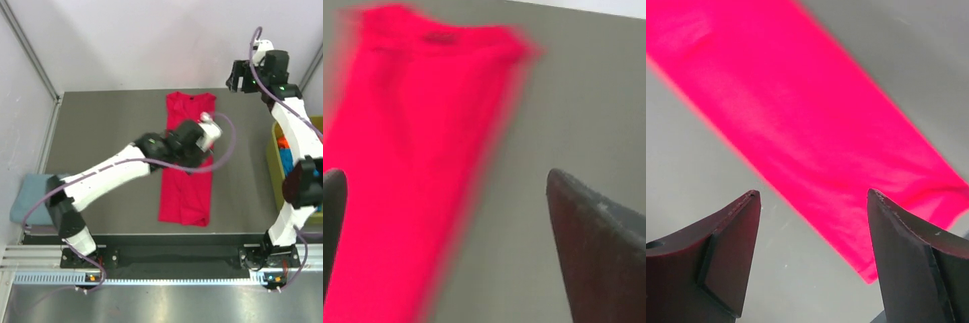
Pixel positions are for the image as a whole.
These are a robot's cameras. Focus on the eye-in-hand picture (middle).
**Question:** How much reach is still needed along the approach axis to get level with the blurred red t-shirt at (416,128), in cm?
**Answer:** About 19.9 cm.

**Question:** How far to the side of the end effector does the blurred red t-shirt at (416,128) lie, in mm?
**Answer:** Left: 40 mm.

